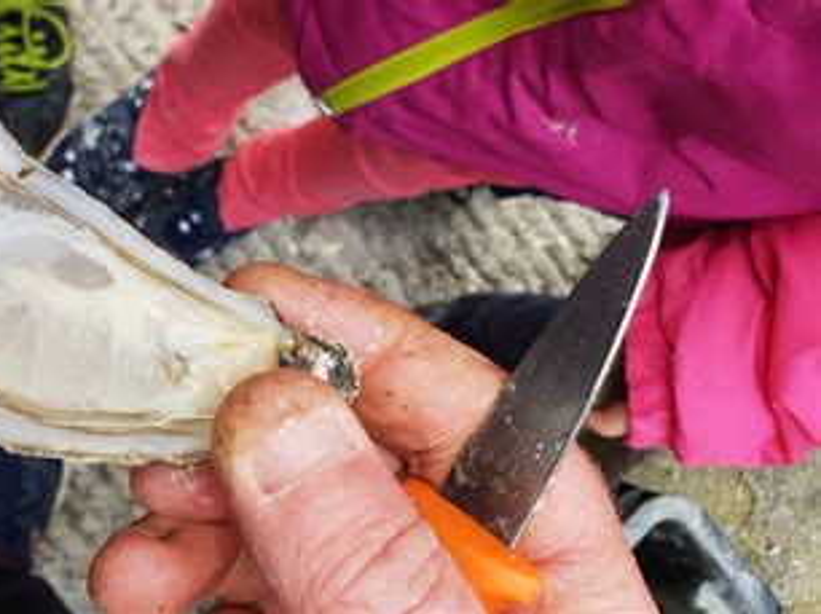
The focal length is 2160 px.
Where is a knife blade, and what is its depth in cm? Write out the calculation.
Location: (537, 419)
Endpoints: (462, 569), (661, 194)
Apparent size = √((661 - 462)² + (569 - 194)²) = 425 px
Physical size ≈ 7.3 cm
Depth = focal length · physical size / apparent size = 2160 · 7.3 / 425 = 37.1 cm
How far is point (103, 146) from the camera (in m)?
0.54
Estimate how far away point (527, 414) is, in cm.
37.4
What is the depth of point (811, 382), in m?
0.41
